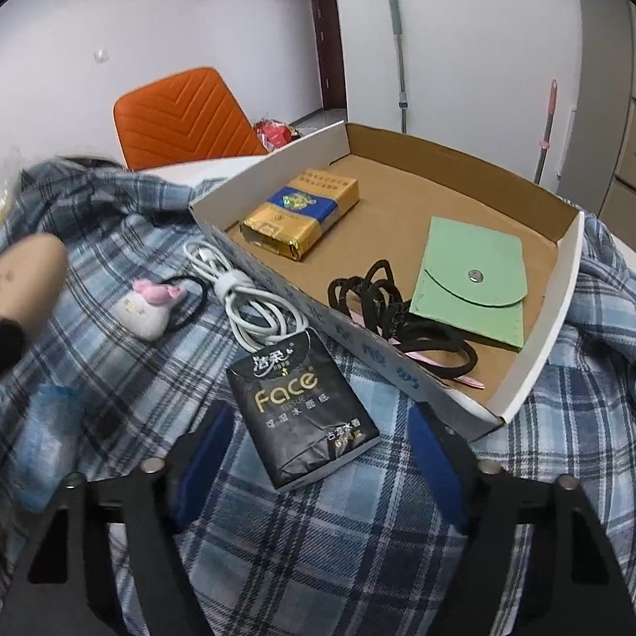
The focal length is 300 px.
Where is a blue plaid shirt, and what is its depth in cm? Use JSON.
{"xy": [352, 553], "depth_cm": 9.9}
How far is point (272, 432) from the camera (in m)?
0.116
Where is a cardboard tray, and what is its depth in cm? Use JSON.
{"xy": [412, 179], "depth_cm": 24.2}
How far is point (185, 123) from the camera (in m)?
0.655
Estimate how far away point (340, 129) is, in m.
0.256
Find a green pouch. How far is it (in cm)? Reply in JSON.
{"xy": [471, 283], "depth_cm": 16.0}
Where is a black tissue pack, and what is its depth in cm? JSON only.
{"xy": [306, 420], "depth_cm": 11.7}
